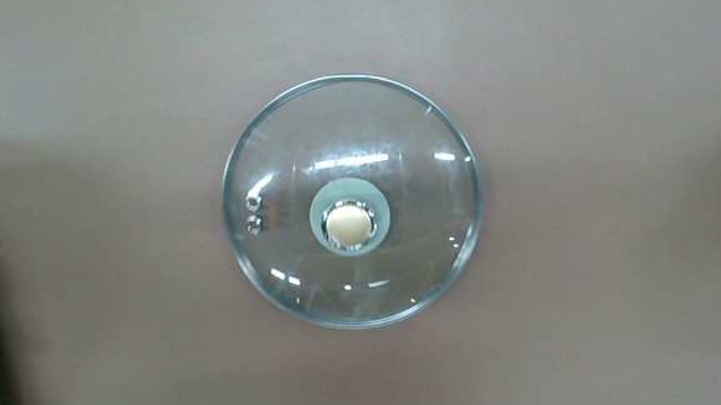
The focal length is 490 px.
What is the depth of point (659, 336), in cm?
50.1
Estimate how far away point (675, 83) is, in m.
0.427
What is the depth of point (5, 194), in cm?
44.2
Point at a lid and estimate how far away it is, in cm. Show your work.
Pixel: (353, 190)
Edge pixels: (224, 201), (480, 201)
Apparent size = 480 − 224 = 256 px
True size ≈ 23.7 cm
Distance = focal length × true size / apparent size = 490 × 23.7 / 256 = 45.4 cm
